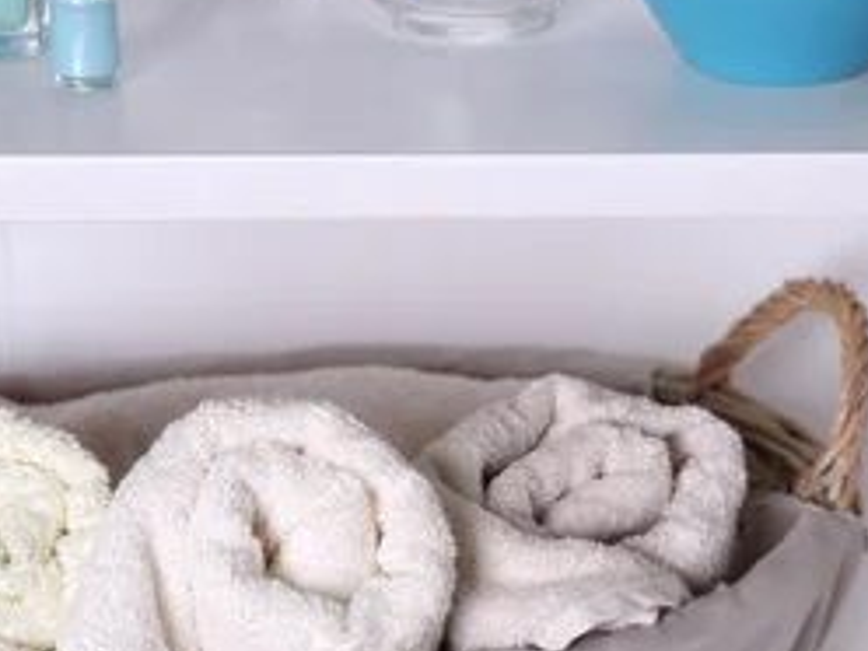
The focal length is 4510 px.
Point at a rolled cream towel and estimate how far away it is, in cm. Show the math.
Pixel: (264, 561)
Edges: (64, 617), (442, 516)
Size in pixels = √((442 - 64)² + (617 - 516)²) = 391 px
Actual size ≈ 13.8 cm
Depth = focal length × actual size / size in pixels = 4510 × 13.8 / 391 = 159.2 cm
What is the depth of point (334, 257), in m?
1.84
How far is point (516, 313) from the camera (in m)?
1.85
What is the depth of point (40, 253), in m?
1.84
